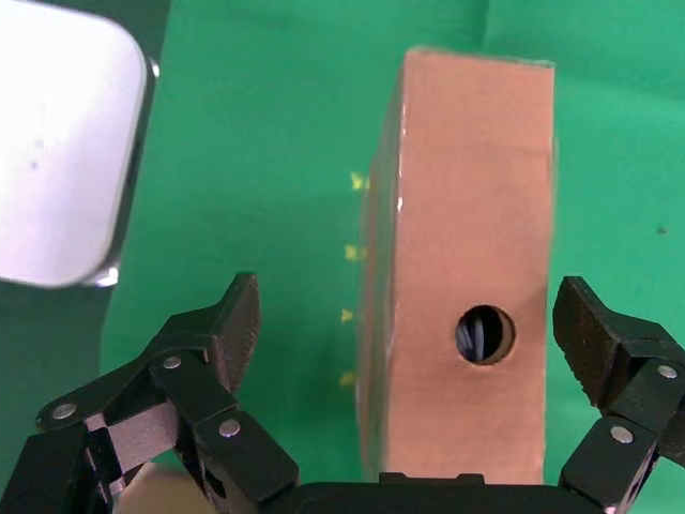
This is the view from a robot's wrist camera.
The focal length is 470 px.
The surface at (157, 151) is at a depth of 15.4 inches.
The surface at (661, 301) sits 14.6 inches from the camera.
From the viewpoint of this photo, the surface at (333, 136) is 15.0 inches away.
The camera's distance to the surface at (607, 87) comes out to 14.9 inches.
